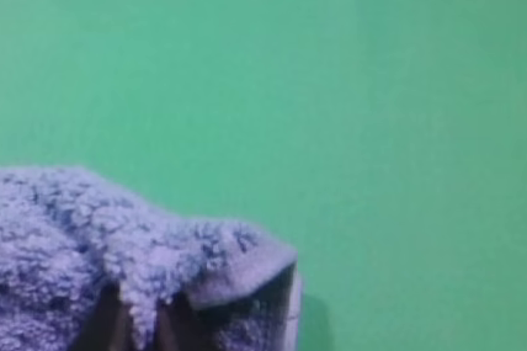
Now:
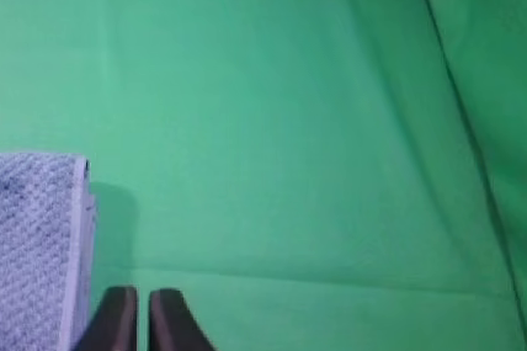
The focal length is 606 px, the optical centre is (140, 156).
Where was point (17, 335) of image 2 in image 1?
out of view
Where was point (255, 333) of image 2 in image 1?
out of view
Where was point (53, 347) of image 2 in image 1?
out of view
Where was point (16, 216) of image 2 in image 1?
hidden
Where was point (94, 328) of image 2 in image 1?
on the gripper
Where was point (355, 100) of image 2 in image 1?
out of view
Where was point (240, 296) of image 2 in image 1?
out of view
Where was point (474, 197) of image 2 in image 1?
out of view
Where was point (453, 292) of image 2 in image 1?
out of view
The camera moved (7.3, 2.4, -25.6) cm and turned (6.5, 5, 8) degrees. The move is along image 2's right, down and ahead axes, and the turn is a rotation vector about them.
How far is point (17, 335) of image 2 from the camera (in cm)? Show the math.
Match in image 1: out of view, so can't triangulate
Estimated depth ≈ 36.8 cm
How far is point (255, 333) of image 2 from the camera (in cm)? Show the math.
Match in image 1: out of view, so can't triangulate
Estimated depth ≈ 41.0 cm
